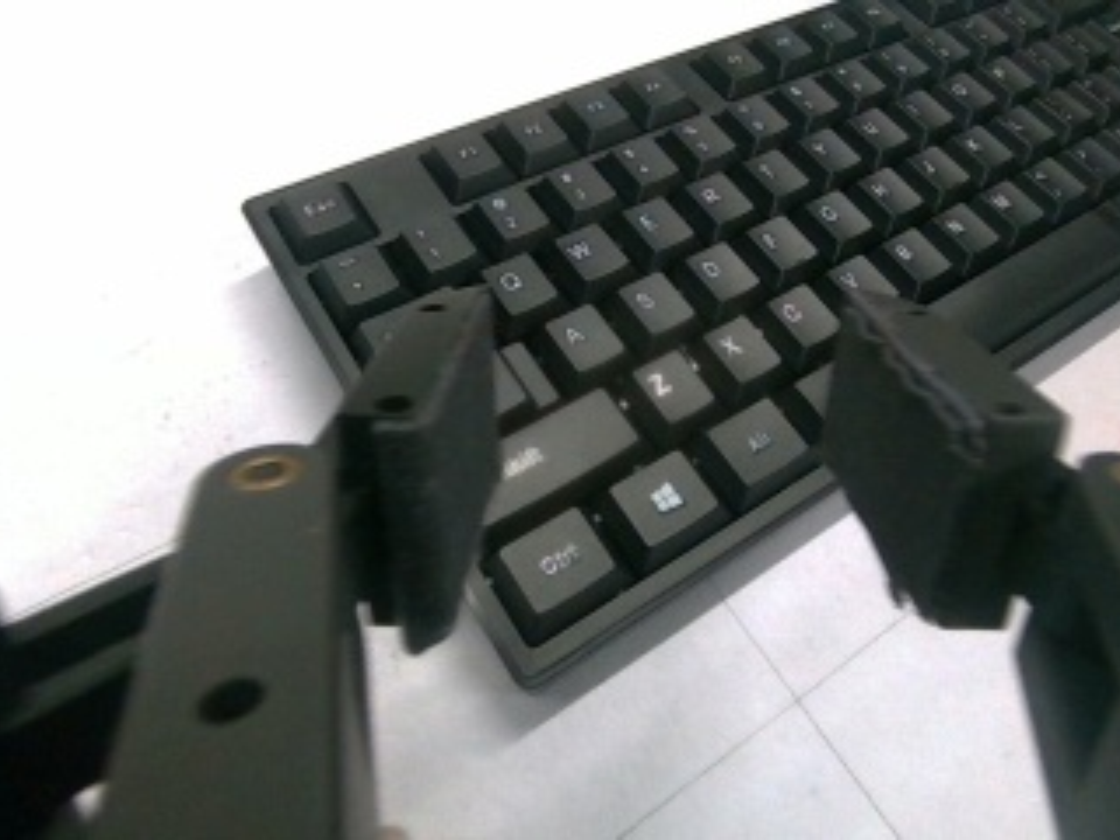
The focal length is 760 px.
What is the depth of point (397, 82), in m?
0.226
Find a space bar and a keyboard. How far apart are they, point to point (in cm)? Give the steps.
Space bar: at (1069, 264), depth: about 19.2 cm
Keyboard: at (964, 155), depth: about 20.7 cm
Offset in the image plane: about 3.8 cm
Depth offset = 20.7 - 19.2 = 1.5 cm
Total distance = sqrt(offset in the image plane^2 + depth offset^2) = sqrt(3.8^2 + 1.5^2) = 4.1 cm
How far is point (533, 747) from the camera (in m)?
0.136
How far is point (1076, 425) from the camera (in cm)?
18.8
